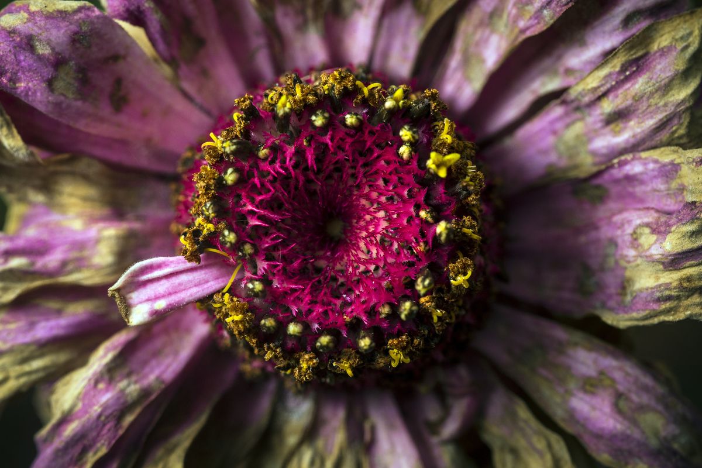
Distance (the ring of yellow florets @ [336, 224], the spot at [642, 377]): 3 cm
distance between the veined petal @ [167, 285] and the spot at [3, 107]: 2 cm
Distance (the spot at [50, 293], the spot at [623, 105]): 5 cm
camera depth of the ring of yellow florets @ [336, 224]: 9 cm
